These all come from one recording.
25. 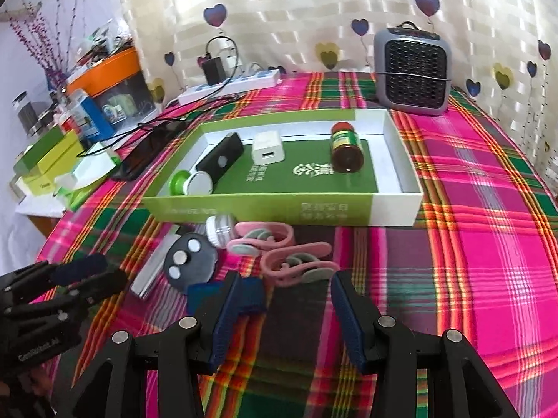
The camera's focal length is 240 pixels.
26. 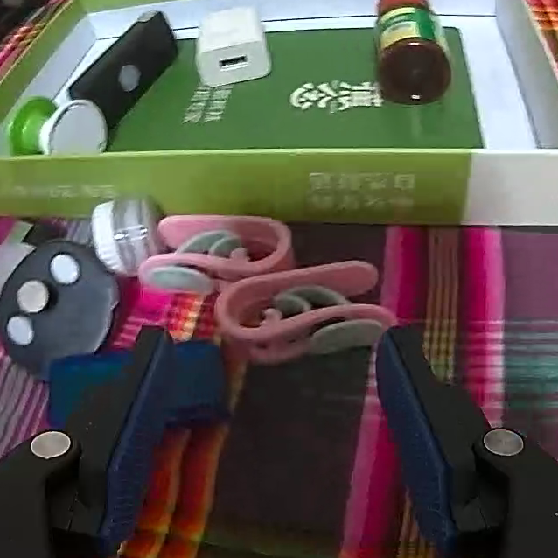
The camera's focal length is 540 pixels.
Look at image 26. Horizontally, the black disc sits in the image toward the left.
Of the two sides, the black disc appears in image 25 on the left.
